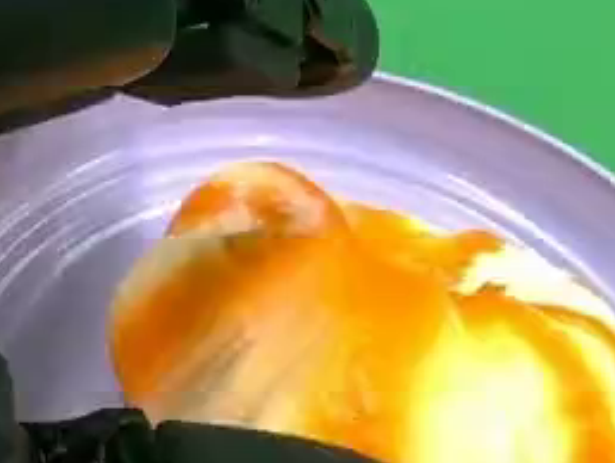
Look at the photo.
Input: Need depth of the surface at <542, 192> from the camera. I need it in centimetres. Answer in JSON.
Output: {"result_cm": 24.5}
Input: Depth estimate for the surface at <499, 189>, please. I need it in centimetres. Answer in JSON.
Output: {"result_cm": 24.8}
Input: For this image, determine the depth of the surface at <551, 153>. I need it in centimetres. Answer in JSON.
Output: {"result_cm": 24.5}
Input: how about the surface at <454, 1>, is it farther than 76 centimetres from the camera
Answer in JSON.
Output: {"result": false}
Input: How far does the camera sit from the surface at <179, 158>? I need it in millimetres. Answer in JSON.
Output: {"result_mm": 239}
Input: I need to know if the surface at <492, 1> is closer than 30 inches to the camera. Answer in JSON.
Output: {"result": true}
